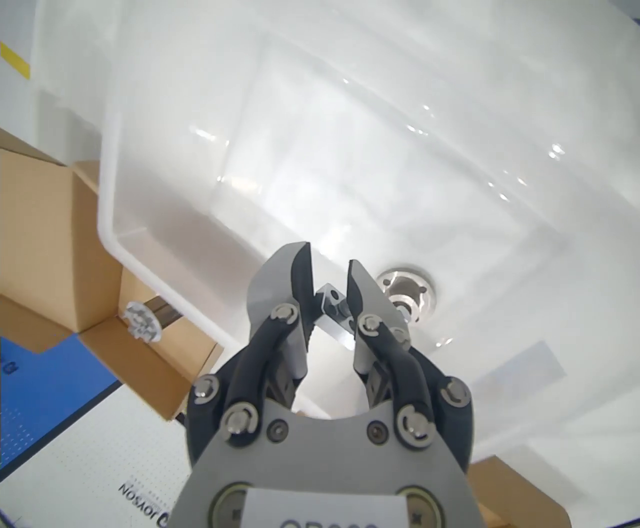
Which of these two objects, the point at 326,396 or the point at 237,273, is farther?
the point at 237,273

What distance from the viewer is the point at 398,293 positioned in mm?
194

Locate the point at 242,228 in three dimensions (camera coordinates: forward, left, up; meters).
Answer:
(0.239, 0.071, 0.038)

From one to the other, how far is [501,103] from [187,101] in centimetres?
24.3

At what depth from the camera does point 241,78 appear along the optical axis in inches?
7.25

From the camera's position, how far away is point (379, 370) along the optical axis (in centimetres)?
8.2

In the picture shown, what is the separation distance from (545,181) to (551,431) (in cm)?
23.8

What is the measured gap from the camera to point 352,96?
164mm

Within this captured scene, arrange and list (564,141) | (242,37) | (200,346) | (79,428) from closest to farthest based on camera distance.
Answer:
(564,141) → (242,37) → (200,346) → (79,428)

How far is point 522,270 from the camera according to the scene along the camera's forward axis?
0.557 feet

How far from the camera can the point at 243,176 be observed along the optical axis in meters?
0.22

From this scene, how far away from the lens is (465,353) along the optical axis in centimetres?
20.8

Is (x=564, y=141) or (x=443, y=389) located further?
(x=564, y=141)

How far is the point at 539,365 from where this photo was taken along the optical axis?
7.47 inches

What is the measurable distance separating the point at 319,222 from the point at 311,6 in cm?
15.0

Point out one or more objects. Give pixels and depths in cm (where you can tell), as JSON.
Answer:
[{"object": "small metal block", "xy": [335, 314], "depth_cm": 13.3}, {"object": "clear bin", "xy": [104, 225]}, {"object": "flanged ring", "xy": [408, 292]}]

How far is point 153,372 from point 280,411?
0.45 meters

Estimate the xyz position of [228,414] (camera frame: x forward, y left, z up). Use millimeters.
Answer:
(61, 22, -39)
